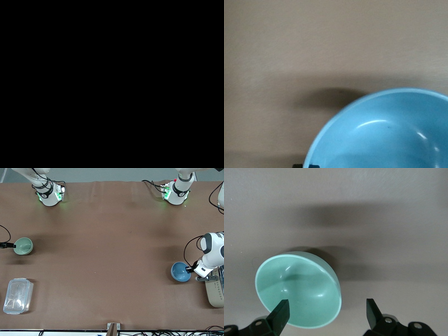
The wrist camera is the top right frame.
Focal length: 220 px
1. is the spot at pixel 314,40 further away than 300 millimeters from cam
nope
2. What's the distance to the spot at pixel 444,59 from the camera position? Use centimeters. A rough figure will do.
Roughly 20 centimeters.
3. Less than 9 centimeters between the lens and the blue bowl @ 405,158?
nope
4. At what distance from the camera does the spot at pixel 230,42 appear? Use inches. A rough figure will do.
Estimated at 7 inches.
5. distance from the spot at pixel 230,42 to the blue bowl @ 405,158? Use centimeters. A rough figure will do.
Around 18 centimeters.
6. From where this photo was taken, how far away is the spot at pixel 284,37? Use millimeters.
About 180 millimeters from the camera.
